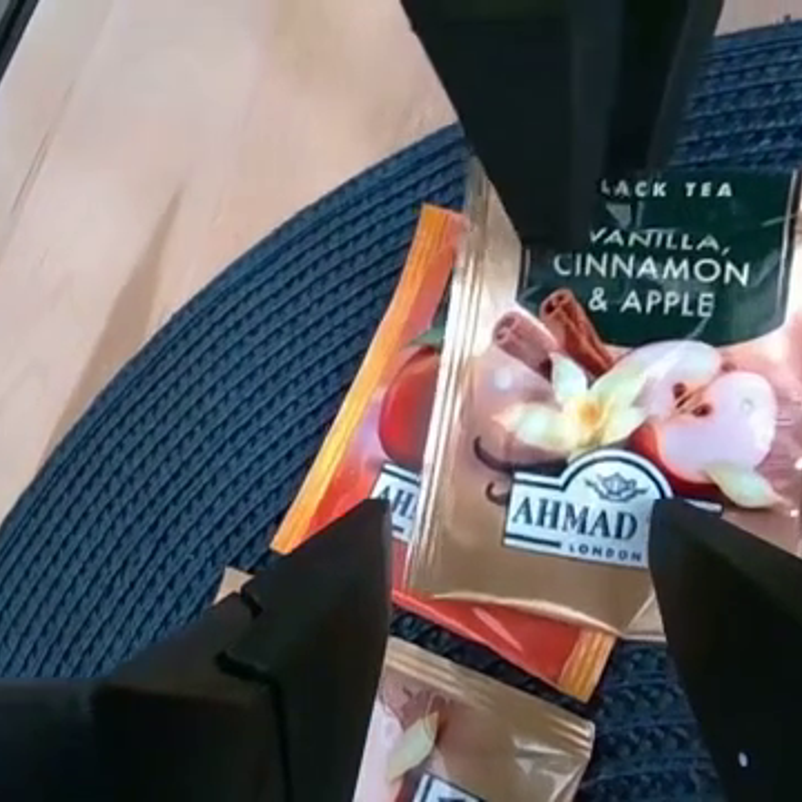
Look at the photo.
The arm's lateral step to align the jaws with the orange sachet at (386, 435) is 2.6 centimeters left.
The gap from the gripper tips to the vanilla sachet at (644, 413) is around 2.6 centimeters.
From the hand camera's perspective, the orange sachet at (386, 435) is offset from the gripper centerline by 0.2 centimeters up.
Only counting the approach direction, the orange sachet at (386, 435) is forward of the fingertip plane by 3.0 centimeters.
